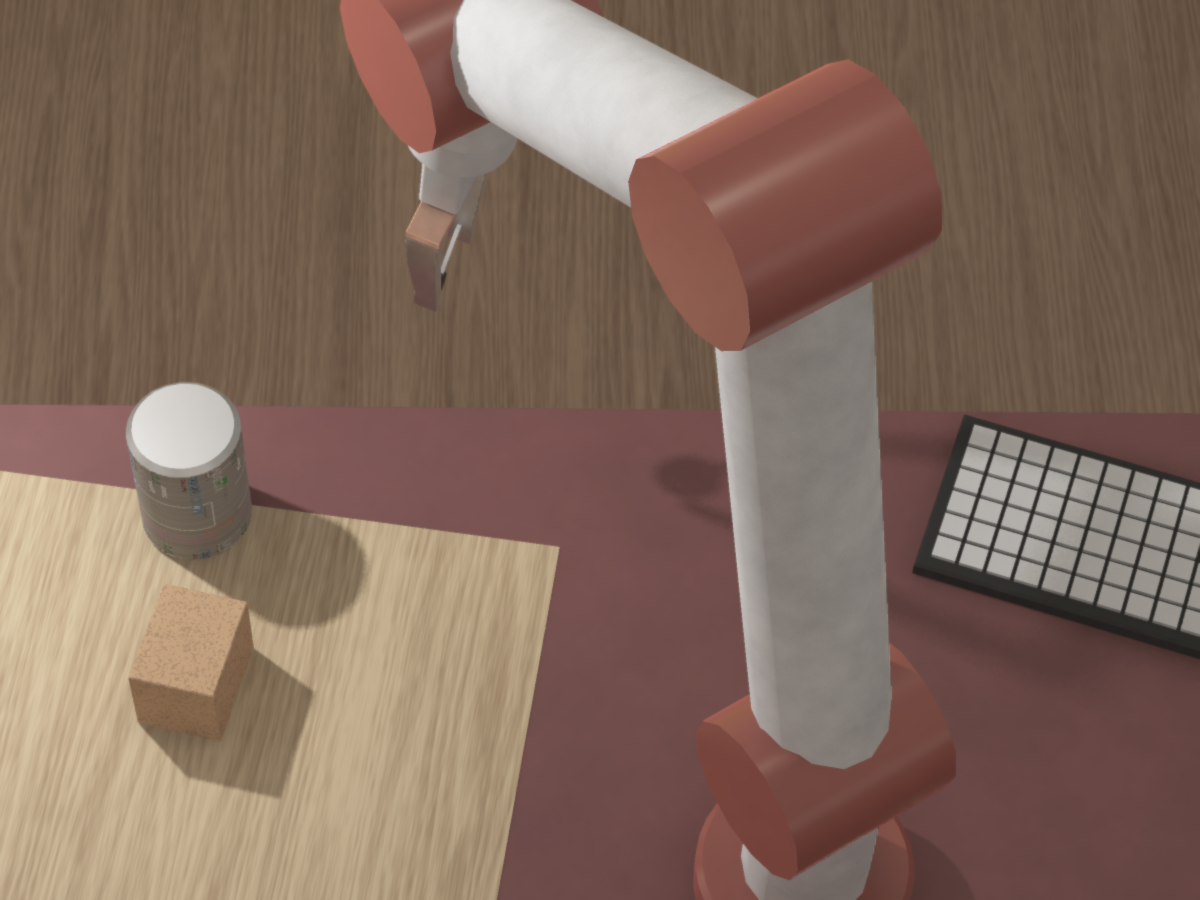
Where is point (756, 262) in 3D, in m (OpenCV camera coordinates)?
(0.073, -0.087, 1.423)

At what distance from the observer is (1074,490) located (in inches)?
82.00

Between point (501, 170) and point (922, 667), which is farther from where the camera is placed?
point (501, 170)

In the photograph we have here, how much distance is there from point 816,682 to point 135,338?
1.56m

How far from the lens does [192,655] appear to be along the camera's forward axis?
1945 mm

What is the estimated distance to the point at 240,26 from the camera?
10.936 feet

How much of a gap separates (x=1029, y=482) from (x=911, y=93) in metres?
1.28

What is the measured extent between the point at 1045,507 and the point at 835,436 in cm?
56.1

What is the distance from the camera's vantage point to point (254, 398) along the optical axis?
10.057 ft

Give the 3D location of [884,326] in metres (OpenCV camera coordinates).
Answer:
(0.291, -0.126, 3.133)

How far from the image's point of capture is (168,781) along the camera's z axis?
6.442 ft

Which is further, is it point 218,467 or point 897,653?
point 218,467

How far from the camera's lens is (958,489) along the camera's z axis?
2.08 metres

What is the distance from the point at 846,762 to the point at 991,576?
0.35m

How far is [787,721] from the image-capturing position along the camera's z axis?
5.610ft

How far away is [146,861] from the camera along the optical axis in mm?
1932

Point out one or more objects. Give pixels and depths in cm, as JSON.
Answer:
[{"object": "can", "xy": [189, 470], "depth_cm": 196.5}]

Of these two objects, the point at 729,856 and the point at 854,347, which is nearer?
the point at 854,347
